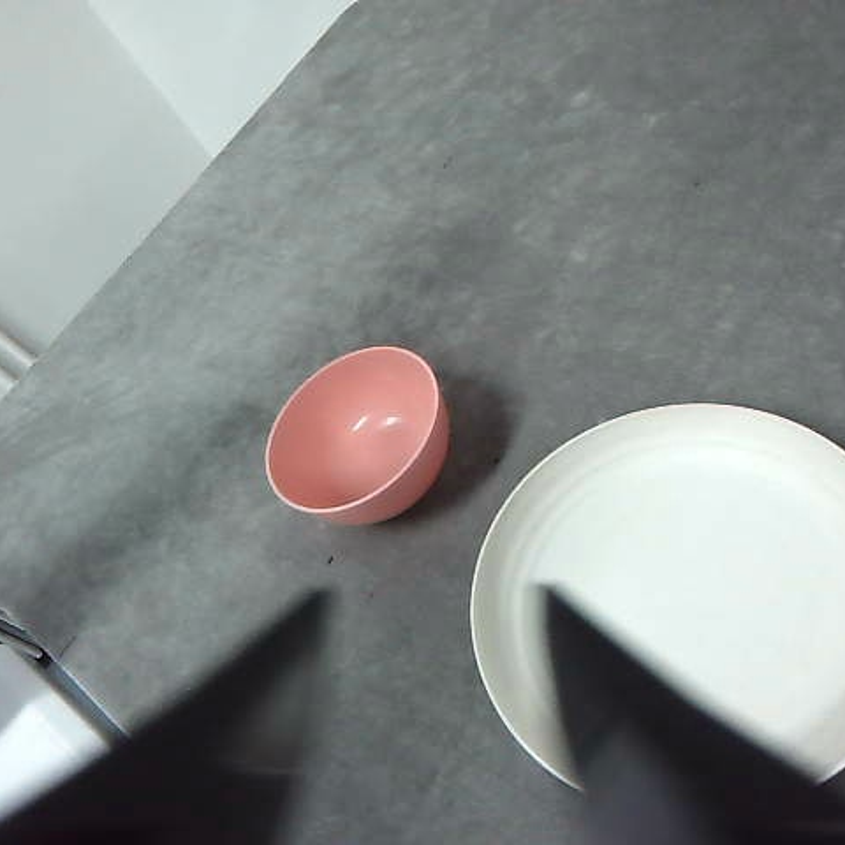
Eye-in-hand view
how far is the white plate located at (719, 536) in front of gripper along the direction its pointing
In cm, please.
24.3cm
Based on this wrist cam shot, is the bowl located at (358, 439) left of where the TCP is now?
yes
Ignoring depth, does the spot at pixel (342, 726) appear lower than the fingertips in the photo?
yes
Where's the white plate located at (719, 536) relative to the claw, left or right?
right
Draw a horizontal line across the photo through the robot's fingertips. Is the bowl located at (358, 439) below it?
no
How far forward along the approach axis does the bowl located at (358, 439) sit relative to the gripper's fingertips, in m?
0.385m
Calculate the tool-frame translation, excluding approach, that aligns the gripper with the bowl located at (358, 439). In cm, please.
left by 4.8cm, down by 13.2cm
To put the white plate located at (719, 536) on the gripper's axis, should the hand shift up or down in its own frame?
down
